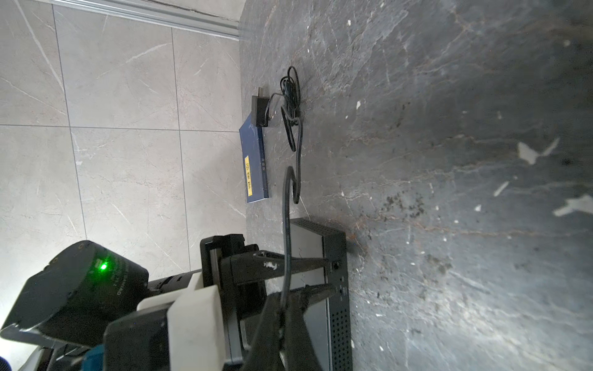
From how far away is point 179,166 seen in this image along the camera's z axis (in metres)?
0.64

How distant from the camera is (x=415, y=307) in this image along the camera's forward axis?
14.3 centimetres

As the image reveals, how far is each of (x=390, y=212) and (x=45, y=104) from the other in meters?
0.79

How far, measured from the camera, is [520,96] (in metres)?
0.09

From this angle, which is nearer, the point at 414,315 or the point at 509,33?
the point at 509,33

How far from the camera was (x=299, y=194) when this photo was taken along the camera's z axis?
29.1cm

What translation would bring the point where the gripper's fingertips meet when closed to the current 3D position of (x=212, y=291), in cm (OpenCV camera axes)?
(-3.6, 0.0, 1.2)

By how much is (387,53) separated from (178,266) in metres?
0.75

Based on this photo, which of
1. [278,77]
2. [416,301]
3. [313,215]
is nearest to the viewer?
[416,301]

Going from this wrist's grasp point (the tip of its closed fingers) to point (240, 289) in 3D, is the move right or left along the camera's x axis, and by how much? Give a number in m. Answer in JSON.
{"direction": "left", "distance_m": 0.035}

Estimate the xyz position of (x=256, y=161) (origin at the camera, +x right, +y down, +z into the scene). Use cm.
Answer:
(-6.3, -5.1, 45.9)

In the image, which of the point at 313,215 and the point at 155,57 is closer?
the point at 313,215

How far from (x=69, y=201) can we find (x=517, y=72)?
821 millimetres

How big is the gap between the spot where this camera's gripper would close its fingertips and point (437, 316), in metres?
0.11

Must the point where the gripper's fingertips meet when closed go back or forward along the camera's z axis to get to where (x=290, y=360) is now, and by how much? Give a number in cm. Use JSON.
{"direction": "back", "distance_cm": 3.7}

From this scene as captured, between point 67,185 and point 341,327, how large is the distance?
2.383 feet

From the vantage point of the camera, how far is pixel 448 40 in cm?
11.5

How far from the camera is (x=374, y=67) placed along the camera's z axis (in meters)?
0.16

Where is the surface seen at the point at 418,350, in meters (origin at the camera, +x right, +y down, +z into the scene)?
(0.093, 0.106, 0.143)

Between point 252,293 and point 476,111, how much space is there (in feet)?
0.60

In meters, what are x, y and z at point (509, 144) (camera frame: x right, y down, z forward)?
(0.103, -0.018, 0.095)

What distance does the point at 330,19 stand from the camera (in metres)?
0.21

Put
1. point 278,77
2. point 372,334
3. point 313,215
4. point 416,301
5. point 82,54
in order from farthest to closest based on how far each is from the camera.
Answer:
point 82,54 > point 278,77 > point 313,215 > point 372,334 > point 416,301

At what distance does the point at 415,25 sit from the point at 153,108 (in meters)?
0.67

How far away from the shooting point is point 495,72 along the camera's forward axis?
9.8cm

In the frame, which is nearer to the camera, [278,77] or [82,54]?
[278,77]

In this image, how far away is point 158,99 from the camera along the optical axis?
603 millimetres
